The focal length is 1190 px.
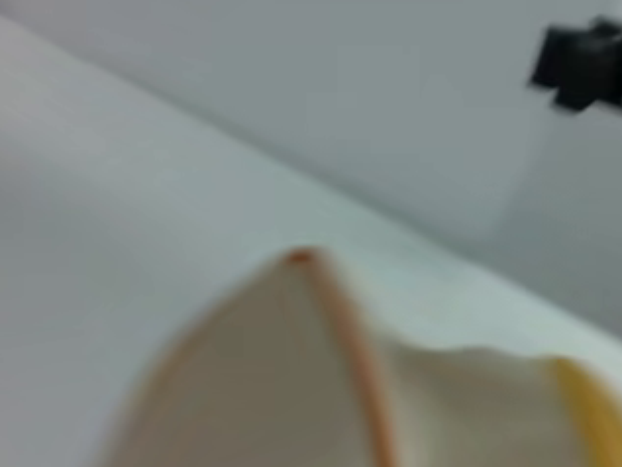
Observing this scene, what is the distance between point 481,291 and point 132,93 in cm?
28.9

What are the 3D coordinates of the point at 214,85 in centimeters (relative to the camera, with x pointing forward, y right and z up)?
(89.2, -7.1, 11.0)

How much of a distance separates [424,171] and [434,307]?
17.0 centimetres

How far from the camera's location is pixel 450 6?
0.844 metres

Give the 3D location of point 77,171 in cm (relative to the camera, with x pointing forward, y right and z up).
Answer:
(66.2, -12.9, 3.4)

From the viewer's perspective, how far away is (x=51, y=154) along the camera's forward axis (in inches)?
26.41

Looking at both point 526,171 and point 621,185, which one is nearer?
point 526,171

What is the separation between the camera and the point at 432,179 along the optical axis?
0.872 m

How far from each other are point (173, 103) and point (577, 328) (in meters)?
0.339

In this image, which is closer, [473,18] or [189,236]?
[189,236]

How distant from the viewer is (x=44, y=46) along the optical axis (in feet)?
2.860

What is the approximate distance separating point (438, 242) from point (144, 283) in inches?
14.09

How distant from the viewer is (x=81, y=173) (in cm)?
66.2

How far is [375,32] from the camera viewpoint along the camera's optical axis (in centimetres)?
85.9

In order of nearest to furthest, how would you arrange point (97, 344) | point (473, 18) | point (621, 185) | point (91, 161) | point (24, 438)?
point (24, 438), point (97, 344), point (91, 161), point (473, 18), point (621, 185)

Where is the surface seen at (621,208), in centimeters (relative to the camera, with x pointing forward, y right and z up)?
(168.2, 43.6, 3.4)

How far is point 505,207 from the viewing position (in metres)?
0.868

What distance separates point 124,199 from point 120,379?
0.673 ft

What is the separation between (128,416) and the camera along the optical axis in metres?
0.424

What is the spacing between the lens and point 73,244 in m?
0.570

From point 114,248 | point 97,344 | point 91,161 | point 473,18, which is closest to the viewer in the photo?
point 97,344

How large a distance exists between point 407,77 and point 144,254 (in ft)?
1.071

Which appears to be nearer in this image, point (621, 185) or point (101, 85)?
point (101, 85)
